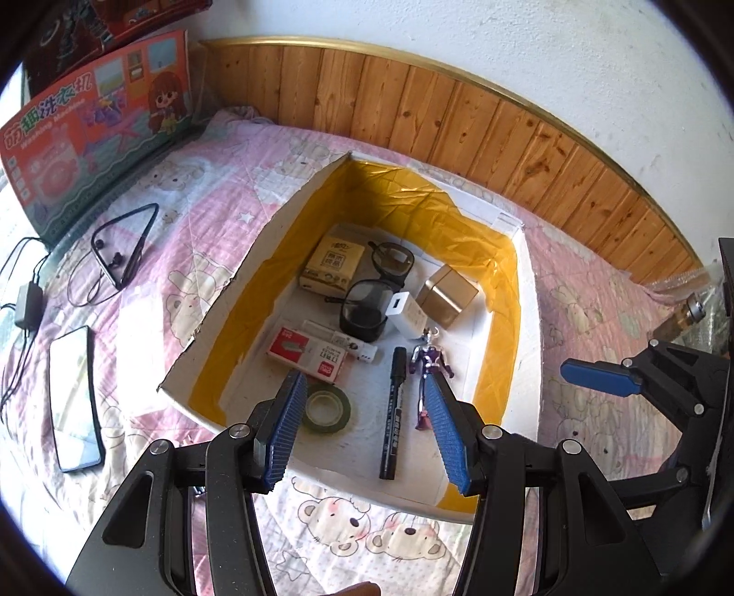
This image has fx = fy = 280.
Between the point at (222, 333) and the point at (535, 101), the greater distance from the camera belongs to the point at (535, 101).
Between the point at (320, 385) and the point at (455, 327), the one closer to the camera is the point at (320, 385).
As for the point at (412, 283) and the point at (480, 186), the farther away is the point at (480, 186).
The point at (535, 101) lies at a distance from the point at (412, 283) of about 0.450 m.
